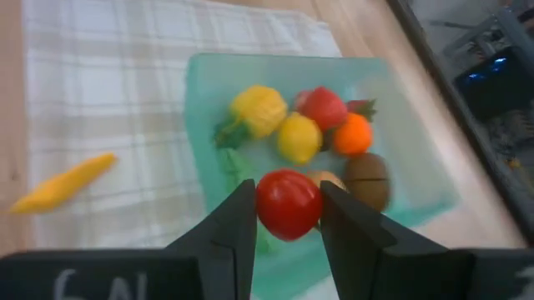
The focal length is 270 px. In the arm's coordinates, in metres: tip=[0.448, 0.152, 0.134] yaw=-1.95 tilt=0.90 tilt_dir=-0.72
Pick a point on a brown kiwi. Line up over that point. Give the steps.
Brown kiwi: pixel (365, 177)
Where the gripper would land: (292, 194)
Offset right in the picture ~ 0.140 m
Offset up in the picture ~ 0.063 m
Picture right, in the arm's axes = (cos(yaw), sin(yaw)) = (cos(-1.95), sin(-1.95)) = (-0.370, -0.929)
Picture up, in the arm's axes = (-sin(yaw), cos(yaw)) = (0.929, -0.370)
Move = offset right * picture right + offset up * picture up = 0.140 * (-0.370, -0.929) + 0.063 * (0.929, -0.370) = (0.007, -0.153) m
Goal = tip + move = (0.448, 0.152) + (0.007, -0.153) = (0.455, -0.001) m
Length of the move = sqrt(0.007**2 + (-0.153)**2) = 0.153 m
Lined up before the move (within 0.02 m)? 0.153 >= 0.02, so no
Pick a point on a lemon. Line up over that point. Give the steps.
Lemon: pixel (299, 141)
Where the gripper would land: (292, 194)
Offset right in the picture ~ 0.068 m
Offset up in the picture ~ 0.092 m
Picture right, in the arm's axes = (cos(yaw), sin(yaw)) = (cos(-1.95), sin(-1.95)) = (-0.370, -0.929)
Picture up, in the arm's axes = (-sin(yaw), cos(yaw)) = (0.929, -0.370)
Move = offset right * picture right + offset up * picture up = 0.068 * (-0.370, -0.929) + 0.092 * (0.929, -0.370) = (0.060, -0.097) m
Goal = tip + move = (0.448, 0.152) + (0.060, -0.097) = (0.508, 0.055) m
Length of the move = sqrt(0.060**2 + (-0.097)**2) = 0.114 m
Lined up before the move (within 0.02 m)? 0.114 >= 0.02, so no
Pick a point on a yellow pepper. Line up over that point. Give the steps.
Yellow pepper: pixel (62, 187)
Where the gripper would land: (292, 194)
Offset right in the picture ~ -0.110 m
Offset up in the picture ~ 0.024 m
Picture right, in the arm's axes = (cos(yaw), sin(yaw)) = (cos(-1.95), sin(-1.95)) = (-0.370, -0.929)
Picture up, in the arm's axes = (-sin(yaw), cos(yaw)) = (0.929, -0.370)
Move = offset right * picture right + offset up * picture up = -0.110 * (-0.370, -0.929) + 0.024 * (0.929, -0.370) = (0.063, 0.093) m
Goal = tip + move = (0.448, 0.152) + (0.063, 0.093) = (0.511, 0.245) m
Length of the move = sqrt(0.063**2 + 0.093**2) = 0.112 m
Lined up before the move (within 0.02 m)? 0.112 >= 0.02, so no
